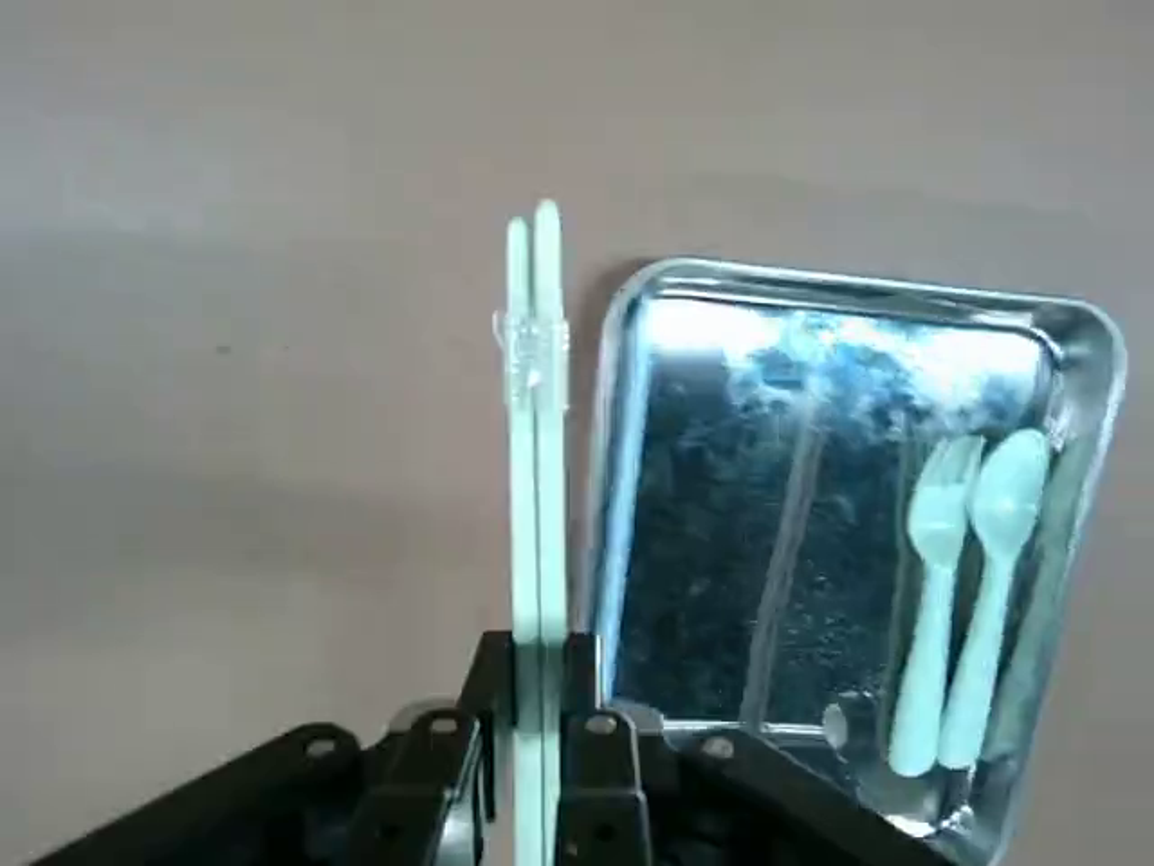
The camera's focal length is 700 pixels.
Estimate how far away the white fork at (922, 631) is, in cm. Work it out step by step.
Physical span ≈ 15.1 cm
Opposite edges: (901, 774), (952, 438)
Apparent span = sqrt((952 - 901)^2 + (774 - 438)^2) = 340 px
Depth = focal length * physical span / apparent span = 700 * 15.1 / 340 = 31.1 cm
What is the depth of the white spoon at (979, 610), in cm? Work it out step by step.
Physical span ≈ 15.1 cm
Opposite edges: (944, 763), (1022, 429)
Apparent span = sqrt((1022 - 944)^2 + (763 - 429)^2) = 343 px
Depth = focal length * physical span / apparent span = 700 * 15.1 / 343 = 30.8 cm
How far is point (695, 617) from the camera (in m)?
0.288
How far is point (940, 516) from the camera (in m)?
0.289
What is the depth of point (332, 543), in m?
0.269
